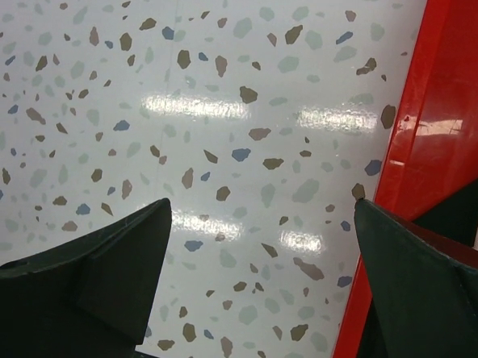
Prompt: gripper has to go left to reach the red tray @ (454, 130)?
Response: Nope.

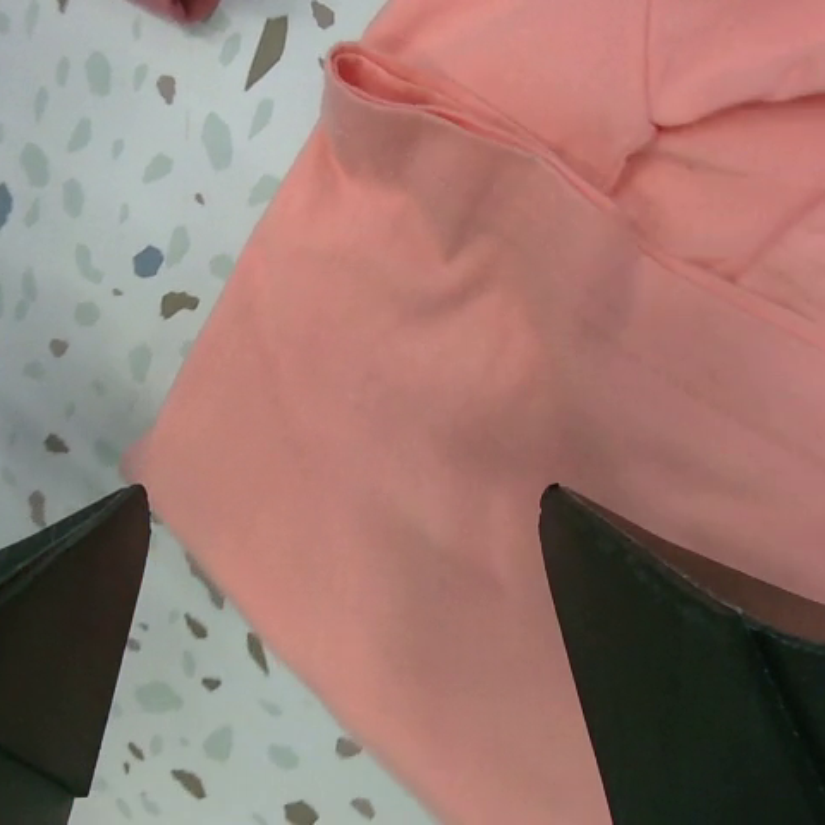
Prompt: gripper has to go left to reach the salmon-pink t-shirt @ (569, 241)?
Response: Nope.

